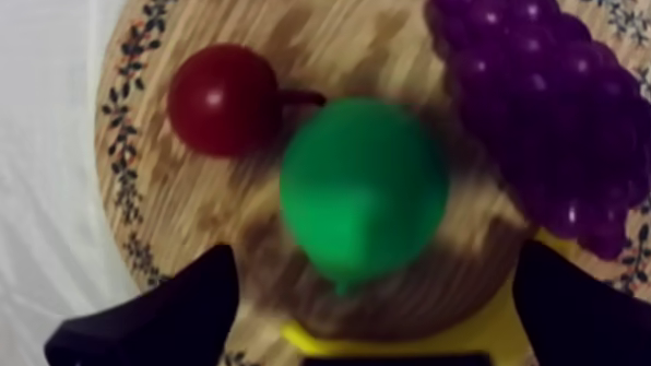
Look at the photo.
Give me the range from the camera to the green pear at x=364, y=192.
Answer: 0.137 metres.
Give me the range from the camera to the round wooden board at x=142, y=184.
Answer: 0.223 metres.
Give me the range from the camera to the banana at x=437, y=335.
Answer: 0.212 metres.
Give me the range from the camera to the small red fruit at x=224, y=97.
Answer: 0.158 metres.
